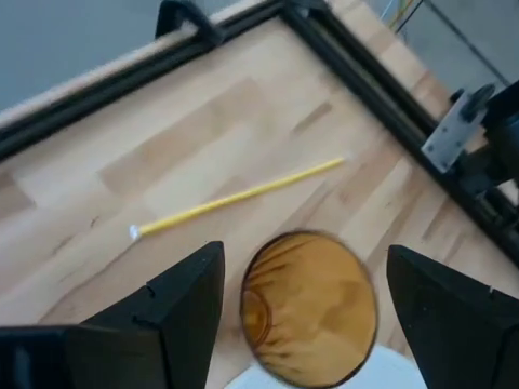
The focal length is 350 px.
Input: Is the yellow straw near (137, 231) to your left, gripper-wise? True or false?
Output: True.
Input: If we only count the gripper's forward direction, how far is the yellow straw near (137, 231) from the fingertips?
Output: 19.9 cm.
